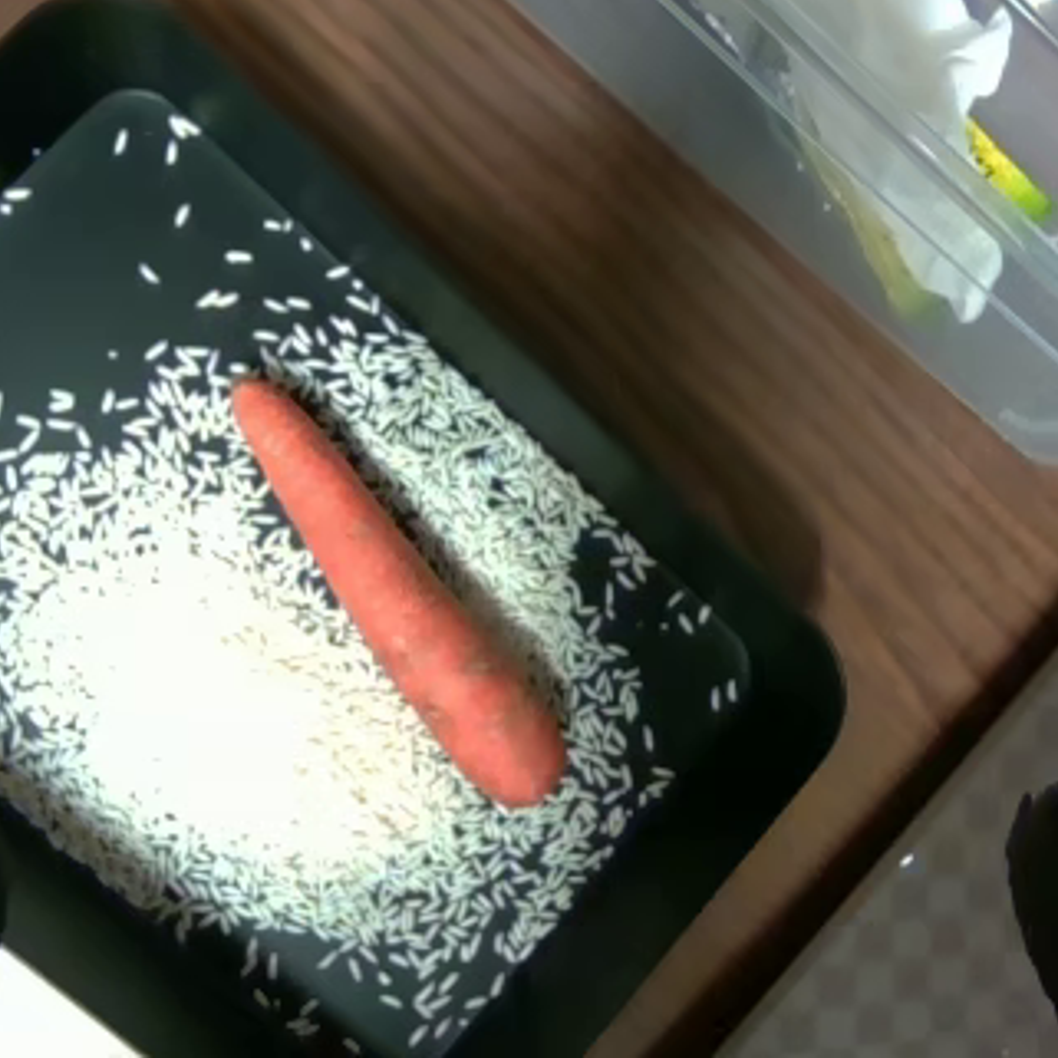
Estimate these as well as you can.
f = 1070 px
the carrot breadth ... 2.3 cm
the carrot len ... 13.5 cm
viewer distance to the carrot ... 27.7 cm
